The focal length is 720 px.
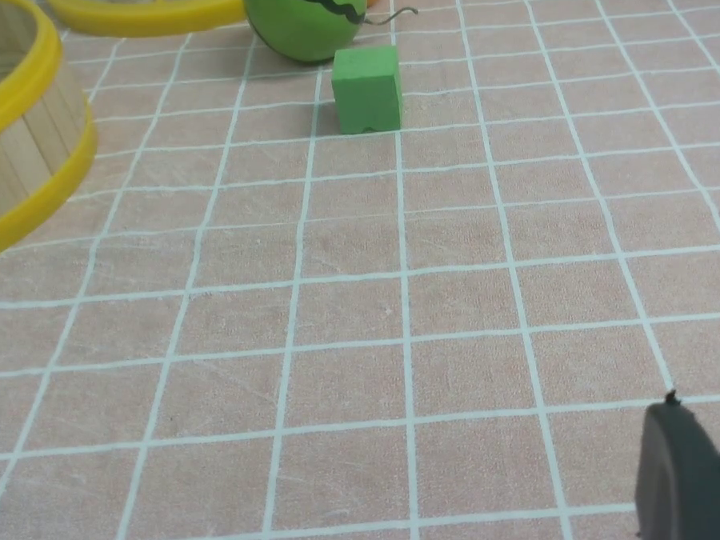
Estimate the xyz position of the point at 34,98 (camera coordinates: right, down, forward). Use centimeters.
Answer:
(-15.9, -8.4, 37.4)

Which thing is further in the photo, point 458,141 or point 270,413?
point 458,141

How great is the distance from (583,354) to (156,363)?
6.93 inches

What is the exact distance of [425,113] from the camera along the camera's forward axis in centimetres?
43.4

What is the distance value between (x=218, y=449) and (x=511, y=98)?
0.28 meters

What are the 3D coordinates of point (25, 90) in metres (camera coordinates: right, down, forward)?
(-0.161, -0.087, 0.368)

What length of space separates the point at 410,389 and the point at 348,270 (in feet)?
0.25

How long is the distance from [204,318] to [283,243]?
5.7 cm

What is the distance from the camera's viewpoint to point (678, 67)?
17.37 inches

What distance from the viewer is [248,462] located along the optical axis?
0.27 meters

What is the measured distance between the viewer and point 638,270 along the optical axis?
31.6cm

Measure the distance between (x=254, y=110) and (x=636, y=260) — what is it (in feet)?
0.82

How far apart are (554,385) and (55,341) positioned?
0.21m

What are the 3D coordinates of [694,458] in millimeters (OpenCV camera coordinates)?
(42, 24, 89)

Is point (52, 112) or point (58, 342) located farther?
point (52, 112)

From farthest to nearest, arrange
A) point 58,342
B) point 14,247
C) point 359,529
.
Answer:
point 14,247 → point 58,342 → point 359,529

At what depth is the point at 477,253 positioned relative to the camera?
1.107 feet

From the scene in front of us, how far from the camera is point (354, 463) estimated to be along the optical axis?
0.26m

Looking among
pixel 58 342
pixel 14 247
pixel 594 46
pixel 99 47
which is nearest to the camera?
pixel 58 342

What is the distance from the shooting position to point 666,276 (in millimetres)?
311

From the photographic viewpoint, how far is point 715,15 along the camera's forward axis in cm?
48.6

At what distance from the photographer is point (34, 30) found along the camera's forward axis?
0.44 m

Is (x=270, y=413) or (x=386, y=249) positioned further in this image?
(x=386, y=249)
